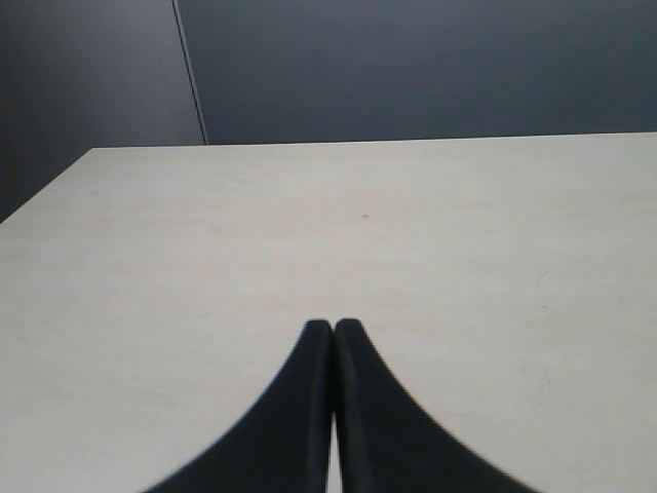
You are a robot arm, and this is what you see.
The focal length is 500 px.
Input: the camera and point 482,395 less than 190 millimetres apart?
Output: no
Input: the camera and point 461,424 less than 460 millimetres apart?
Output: yes
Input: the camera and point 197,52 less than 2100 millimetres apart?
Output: yes
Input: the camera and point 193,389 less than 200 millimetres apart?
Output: no
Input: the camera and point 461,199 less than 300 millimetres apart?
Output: no
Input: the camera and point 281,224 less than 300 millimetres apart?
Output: no
